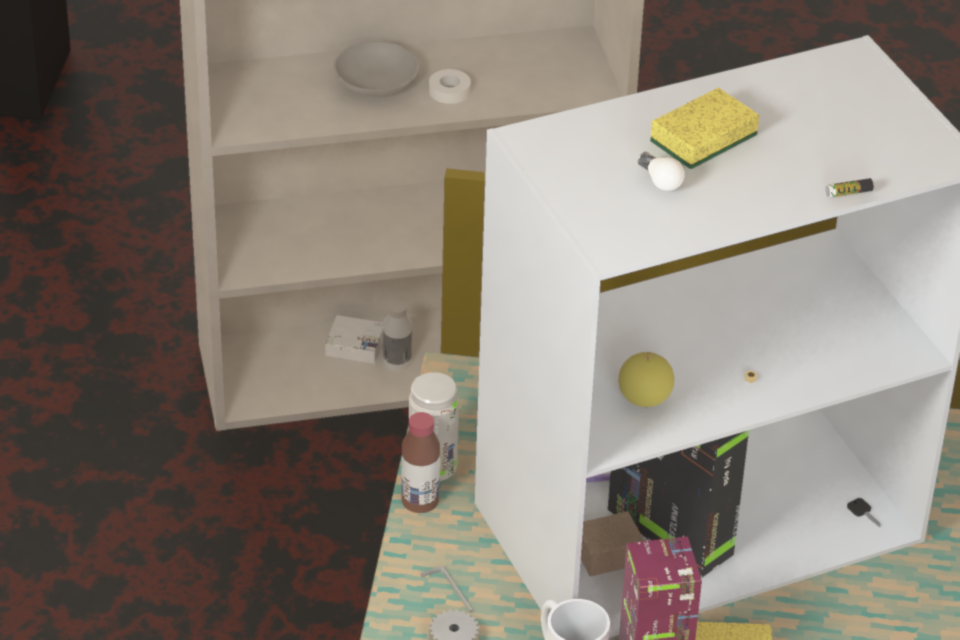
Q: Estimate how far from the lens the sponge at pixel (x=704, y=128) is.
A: I'd say 9.7 ft.
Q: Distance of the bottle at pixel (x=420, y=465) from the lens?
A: I'd say 10.9 ft.
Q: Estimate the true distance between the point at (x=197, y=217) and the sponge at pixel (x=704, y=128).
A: 5.2 ft
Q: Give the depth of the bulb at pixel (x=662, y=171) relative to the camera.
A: The camera is 9.5 ft from the bulb at pixel (x=662, y=171).
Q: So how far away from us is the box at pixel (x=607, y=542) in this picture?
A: It's 10.7 ft away.
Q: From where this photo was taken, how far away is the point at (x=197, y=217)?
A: Estimated at 14.4 ft.
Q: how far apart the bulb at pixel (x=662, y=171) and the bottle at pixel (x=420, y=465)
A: Somewhere around 1.9 ft.
